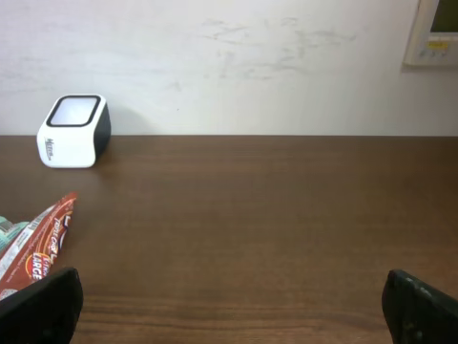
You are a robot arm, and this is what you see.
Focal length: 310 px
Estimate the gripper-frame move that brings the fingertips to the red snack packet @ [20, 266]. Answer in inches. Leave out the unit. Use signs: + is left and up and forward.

[8.1, -5.4, 6.3]

